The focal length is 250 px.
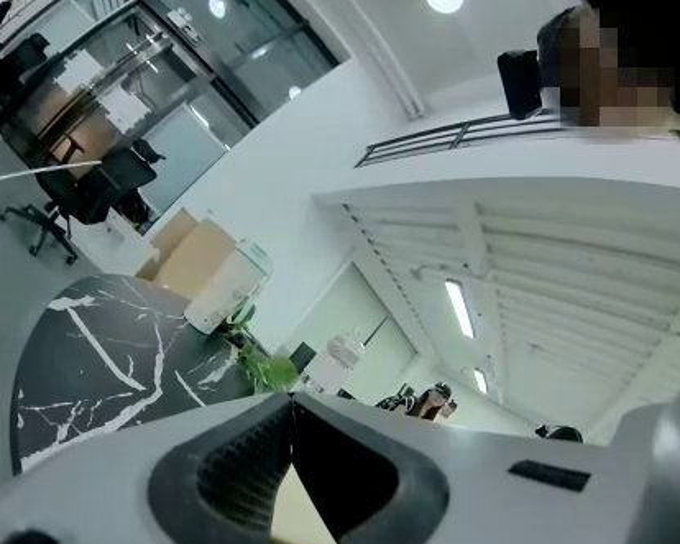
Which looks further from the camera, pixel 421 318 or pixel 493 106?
pixel 421 318

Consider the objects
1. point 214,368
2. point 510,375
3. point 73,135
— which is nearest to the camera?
point 214,368

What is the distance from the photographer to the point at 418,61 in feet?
11.05

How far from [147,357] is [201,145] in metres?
3.41

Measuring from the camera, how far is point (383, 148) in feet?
11.84

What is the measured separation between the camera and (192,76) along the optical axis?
7.757ft

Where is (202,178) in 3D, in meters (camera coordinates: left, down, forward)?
(1.592, -1.139, 2.539)

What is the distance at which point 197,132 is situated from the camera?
2.61 meters

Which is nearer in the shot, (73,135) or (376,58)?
(73,135)

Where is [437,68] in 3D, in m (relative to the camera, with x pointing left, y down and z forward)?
(-1.696, -3.199, 3.300)

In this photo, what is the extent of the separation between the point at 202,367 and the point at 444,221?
9.400 ft

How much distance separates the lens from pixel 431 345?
5954 mm

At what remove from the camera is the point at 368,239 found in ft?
13.41

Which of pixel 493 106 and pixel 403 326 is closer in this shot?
pixel 493 106

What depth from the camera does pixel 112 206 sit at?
5.747ft

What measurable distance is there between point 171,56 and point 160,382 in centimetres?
400.0

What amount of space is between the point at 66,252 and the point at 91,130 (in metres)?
1.84

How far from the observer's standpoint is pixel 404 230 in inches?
131.17

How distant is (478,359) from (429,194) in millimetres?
3820

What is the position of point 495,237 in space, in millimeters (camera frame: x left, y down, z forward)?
(-1538, -333, 2333)

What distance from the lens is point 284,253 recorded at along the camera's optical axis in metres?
3.38

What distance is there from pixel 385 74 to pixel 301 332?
4.58 meters

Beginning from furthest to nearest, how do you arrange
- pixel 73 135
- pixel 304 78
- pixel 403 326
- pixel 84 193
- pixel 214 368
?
pixel 403 326 → pixel 304 78 → pixel 73 135 → pixel 84 193 → pixel 214 368
